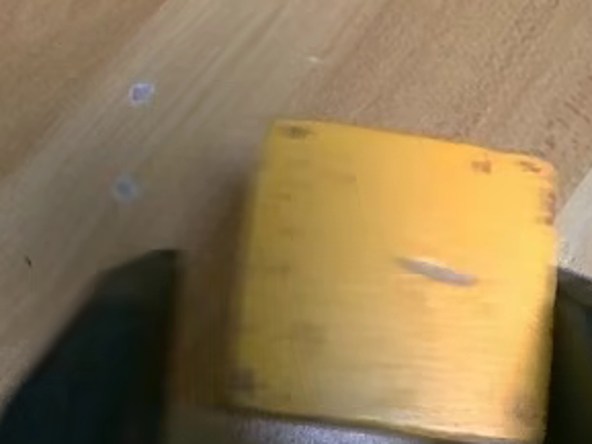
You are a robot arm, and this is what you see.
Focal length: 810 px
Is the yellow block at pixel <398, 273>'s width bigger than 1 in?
Yes.

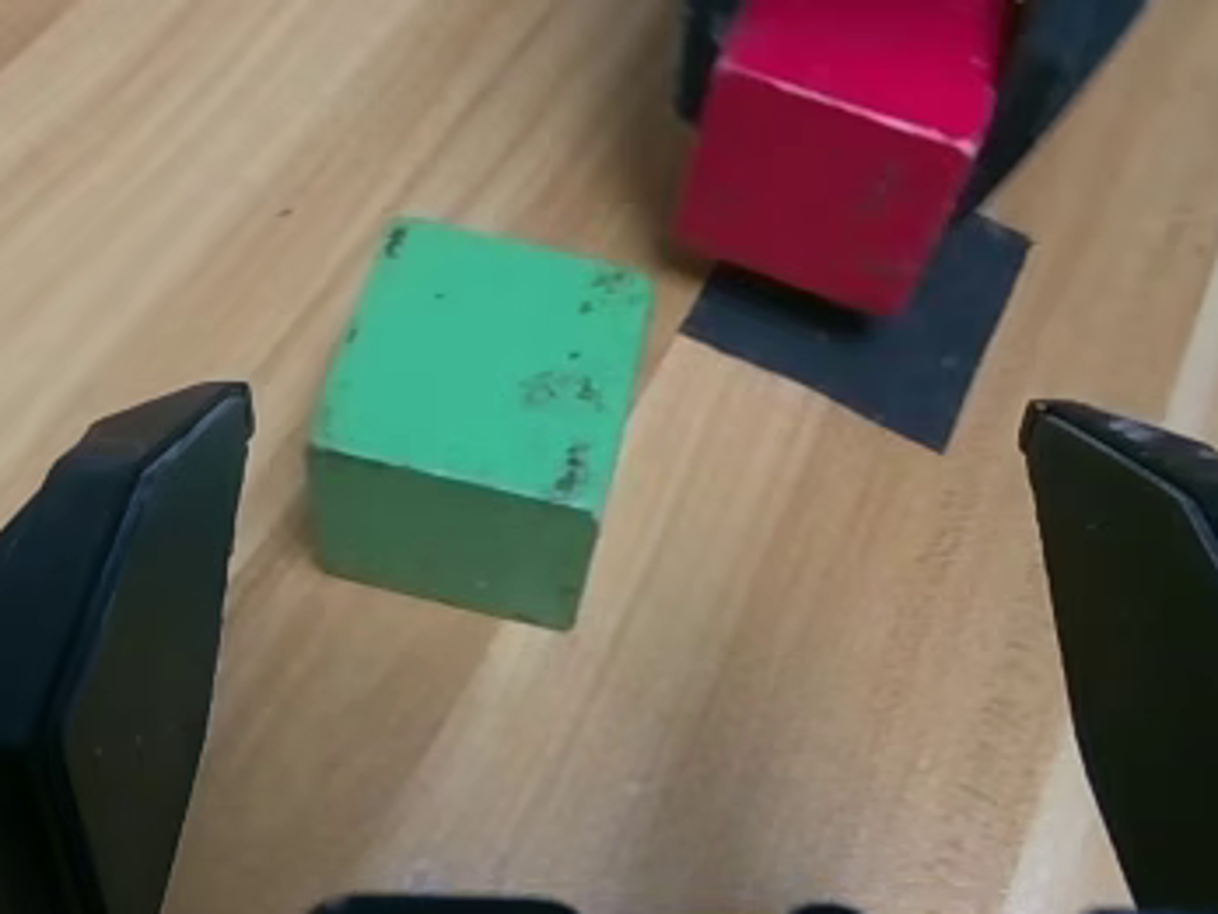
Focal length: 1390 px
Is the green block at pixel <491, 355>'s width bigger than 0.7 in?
Yes.

